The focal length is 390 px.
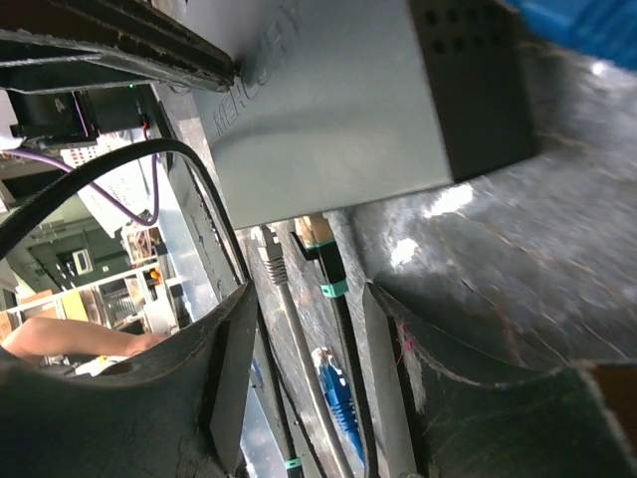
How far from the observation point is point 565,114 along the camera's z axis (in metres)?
0.072

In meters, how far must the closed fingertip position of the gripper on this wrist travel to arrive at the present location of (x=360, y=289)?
0.024

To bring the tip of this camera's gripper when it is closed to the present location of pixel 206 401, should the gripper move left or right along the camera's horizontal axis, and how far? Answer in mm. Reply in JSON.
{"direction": "left", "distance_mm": 21}

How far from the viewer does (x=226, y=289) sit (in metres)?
0.406

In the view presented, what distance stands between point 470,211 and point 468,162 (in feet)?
0.106

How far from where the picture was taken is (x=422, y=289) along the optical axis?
12.6 cm

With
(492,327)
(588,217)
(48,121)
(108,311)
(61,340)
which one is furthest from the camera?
(108,311)

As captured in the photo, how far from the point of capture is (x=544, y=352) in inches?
3.61

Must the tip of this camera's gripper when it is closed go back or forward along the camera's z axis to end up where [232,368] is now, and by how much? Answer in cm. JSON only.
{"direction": "back", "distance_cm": 4.7}

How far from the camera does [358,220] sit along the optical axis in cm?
14.7

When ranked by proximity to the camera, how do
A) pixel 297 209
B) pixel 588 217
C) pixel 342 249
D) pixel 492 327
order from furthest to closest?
1. pixel 342 249
2. pixel 297 209
3. pixel 492 327
4. pixel 588 217

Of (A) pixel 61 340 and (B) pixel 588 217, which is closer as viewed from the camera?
(B) pixel 588 217

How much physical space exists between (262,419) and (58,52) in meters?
0.432

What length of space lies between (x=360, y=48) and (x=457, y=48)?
1.9cm

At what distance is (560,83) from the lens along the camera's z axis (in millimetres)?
71

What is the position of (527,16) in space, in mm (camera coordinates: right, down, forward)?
(30, -32, 56)

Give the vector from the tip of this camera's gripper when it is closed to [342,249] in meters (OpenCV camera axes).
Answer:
(0.013, -0.017, 0.016)

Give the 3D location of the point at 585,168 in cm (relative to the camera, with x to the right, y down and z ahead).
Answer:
(5.0, -1.3, 7.2)

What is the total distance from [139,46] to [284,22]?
1.76 inches

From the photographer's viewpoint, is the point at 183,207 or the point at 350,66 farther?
the point at 183,207

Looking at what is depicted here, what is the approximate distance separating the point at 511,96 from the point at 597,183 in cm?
2.3

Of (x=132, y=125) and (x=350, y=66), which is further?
(x=132, y=125)

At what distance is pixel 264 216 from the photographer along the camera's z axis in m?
0.159

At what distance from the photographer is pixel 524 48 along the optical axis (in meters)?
0.075

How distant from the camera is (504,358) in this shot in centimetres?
10.4

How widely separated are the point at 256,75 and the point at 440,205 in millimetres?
72

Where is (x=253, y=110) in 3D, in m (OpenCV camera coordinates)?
(-0.022, -0.045, 0.136)
